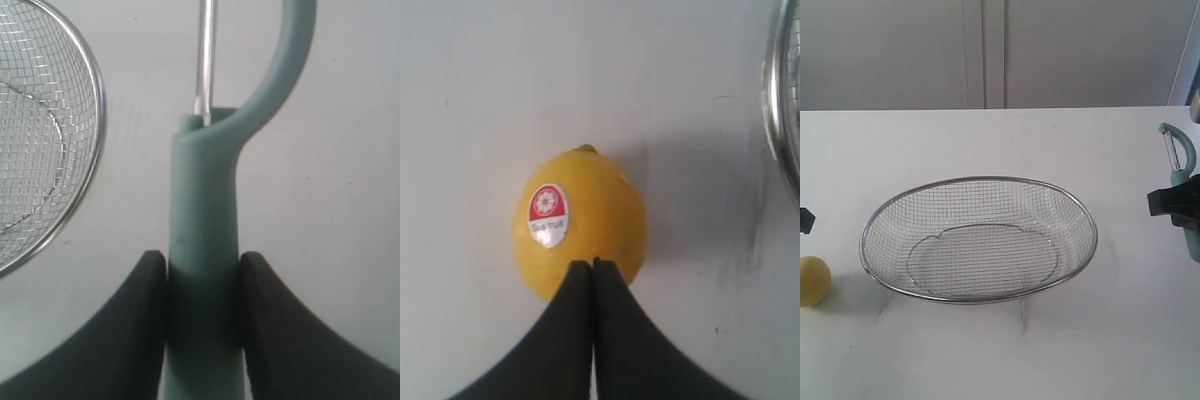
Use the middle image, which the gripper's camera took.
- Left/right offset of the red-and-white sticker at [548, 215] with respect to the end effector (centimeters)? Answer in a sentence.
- It comes to 1.6 cm to the left.
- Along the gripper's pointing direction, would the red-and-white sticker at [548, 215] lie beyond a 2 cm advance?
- yep
